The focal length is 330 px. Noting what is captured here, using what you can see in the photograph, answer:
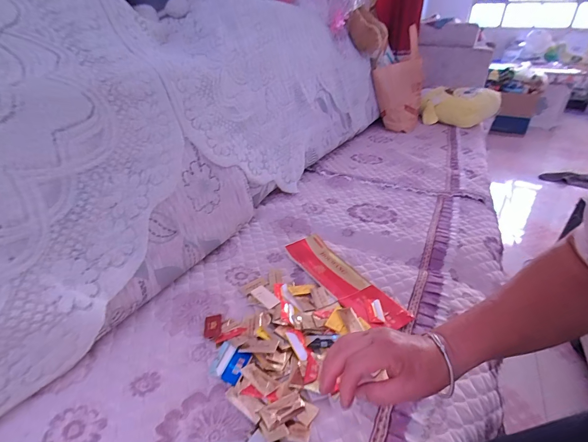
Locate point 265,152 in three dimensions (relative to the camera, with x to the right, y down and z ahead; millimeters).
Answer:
(-73, -175, 837)

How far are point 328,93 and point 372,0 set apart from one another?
3.622 ft

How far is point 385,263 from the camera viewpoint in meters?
0.691

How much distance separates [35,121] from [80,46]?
0.132 meters

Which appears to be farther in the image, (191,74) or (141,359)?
(191,74)

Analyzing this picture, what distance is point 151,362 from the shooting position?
1.508 ft

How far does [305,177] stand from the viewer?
1.082m

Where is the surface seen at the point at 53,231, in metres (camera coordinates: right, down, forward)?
(-0.287, 0.012, 0.392)

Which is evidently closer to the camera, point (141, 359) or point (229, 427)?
point (229, 427)

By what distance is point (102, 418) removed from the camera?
39.1 centimetres

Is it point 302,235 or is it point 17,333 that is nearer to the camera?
point 17,333

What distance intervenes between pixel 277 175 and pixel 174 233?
1.315 feet

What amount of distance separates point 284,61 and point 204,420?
36.06 inches

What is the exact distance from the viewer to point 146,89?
19.65 inches

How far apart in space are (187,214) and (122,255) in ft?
0.460

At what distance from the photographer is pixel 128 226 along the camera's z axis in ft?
1.556

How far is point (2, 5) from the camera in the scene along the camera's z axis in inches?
15.26

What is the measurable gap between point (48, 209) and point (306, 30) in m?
1.103

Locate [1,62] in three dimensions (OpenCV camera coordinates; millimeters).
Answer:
(-320, -174, 360)

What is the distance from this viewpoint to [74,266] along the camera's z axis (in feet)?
1.355

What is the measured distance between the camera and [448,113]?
1.881m

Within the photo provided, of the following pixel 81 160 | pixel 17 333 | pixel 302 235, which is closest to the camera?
pixel 17 333

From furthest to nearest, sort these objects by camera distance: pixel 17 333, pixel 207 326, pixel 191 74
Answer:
pixel 191 74
pixel 207 326
pixel 17 333
